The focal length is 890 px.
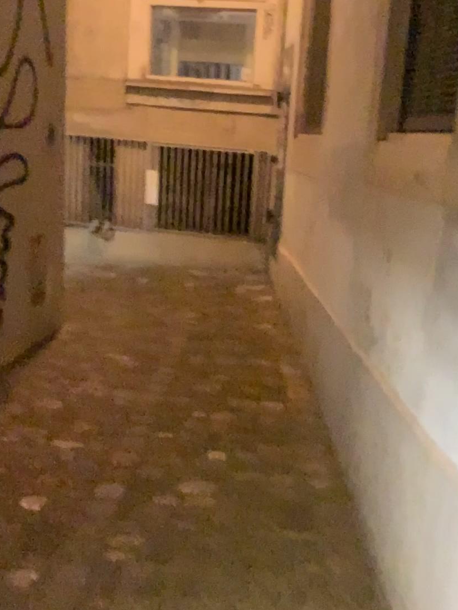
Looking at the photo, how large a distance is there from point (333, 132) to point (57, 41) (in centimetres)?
129

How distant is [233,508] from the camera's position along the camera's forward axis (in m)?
2.56

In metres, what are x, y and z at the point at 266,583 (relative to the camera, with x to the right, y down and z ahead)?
(0.09, 0.70, 2.19)

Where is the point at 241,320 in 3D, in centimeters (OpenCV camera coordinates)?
(6, 8, 451)

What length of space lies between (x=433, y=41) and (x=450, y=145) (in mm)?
588

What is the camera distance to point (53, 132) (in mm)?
3869

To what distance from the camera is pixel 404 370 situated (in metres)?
2.15

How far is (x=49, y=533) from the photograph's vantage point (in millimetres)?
2380

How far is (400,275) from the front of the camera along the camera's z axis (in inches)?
89.3

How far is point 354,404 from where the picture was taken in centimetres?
266

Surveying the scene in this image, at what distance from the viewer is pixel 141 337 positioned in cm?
415

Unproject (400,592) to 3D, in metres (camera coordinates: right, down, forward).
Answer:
(0.39, 0.66, 1.98)

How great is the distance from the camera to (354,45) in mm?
3081

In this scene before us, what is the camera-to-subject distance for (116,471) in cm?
277

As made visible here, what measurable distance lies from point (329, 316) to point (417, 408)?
1257mm
